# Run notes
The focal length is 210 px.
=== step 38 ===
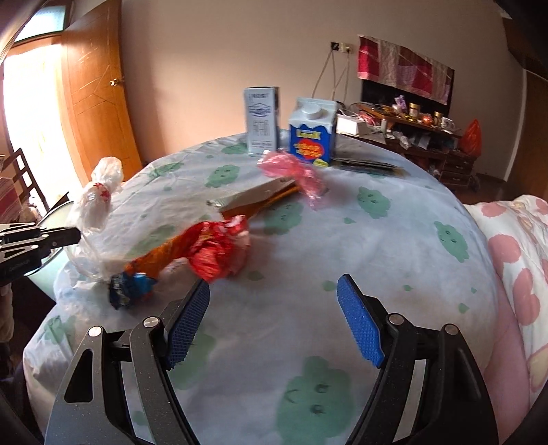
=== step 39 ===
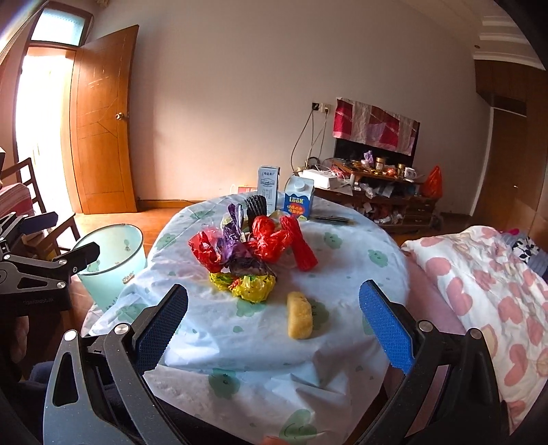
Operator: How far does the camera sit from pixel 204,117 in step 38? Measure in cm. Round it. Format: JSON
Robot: {"estimate_cm": 154}
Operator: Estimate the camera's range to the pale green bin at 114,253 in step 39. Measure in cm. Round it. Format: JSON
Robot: {"estimate_cm": 51}
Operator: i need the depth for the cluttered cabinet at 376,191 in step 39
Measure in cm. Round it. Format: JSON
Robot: {"estimate_cm": 168}
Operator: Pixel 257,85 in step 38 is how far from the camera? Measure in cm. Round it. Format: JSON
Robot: {"estimate_cm": 138}
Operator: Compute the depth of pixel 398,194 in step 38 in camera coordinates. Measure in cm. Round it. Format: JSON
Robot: {"estimate_cm": 26}
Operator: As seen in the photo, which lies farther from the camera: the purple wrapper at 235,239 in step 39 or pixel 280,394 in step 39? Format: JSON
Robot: {"estimate": "purple wrapper at 235,239 in step 39"}
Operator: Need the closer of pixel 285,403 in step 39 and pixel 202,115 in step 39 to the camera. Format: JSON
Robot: {"estimate": "pixel 285,403 in step 39"}
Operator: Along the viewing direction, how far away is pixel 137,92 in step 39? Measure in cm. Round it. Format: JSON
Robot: {"estimate_cm": 140}
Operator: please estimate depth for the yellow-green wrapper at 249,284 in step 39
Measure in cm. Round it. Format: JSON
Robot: {"estimate_cm": 29}
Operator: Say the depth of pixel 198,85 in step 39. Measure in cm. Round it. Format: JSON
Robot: {"estimate_cm": 148}
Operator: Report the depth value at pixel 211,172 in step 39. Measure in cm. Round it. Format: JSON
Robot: {"estimate_cm": 189}
